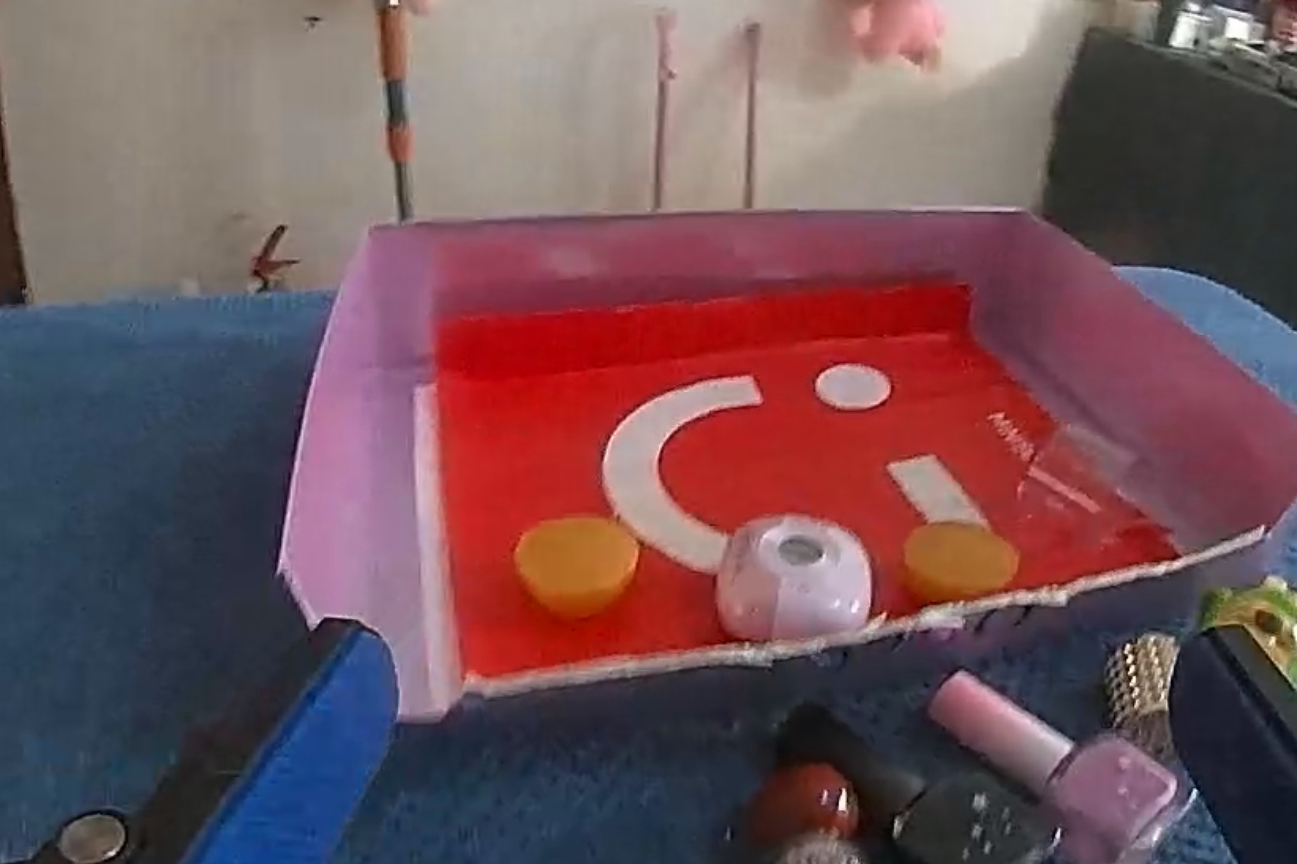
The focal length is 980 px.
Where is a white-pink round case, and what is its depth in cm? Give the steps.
Location: (796, 580)
Opposite edges: (716, 578), (872, 578)
Span in the image = 872 - 716 = 156 px
Real span ≈ 4.6 cm
Distance = focal length * real span / span in the image = 980 * 4.6 / 156 = 28.9 cm
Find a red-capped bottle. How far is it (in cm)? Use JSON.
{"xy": [811, 848], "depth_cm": 20.0}
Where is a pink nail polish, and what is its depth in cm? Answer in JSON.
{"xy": [1063, 752], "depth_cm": 23.6}
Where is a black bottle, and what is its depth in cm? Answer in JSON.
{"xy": [967, 833], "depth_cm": 21.0}
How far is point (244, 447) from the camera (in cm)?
34.2
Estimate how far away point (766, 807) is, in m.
0.213
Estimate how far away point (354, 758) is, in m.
0.094
